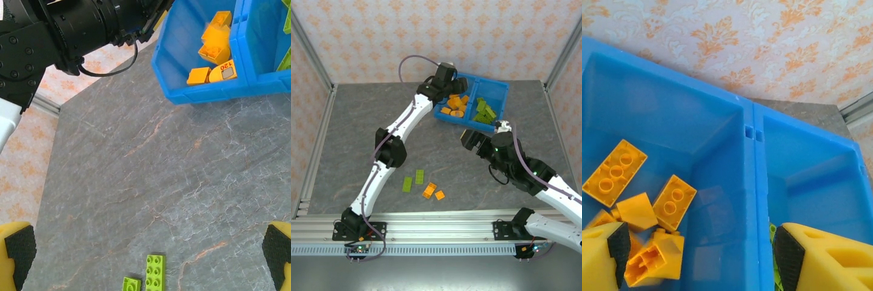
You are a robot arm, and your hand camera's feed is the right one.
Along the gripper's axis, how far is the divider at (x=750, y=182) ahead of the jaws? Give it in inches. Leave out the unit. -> 3.4
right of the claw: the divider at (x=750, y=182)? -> Yes.
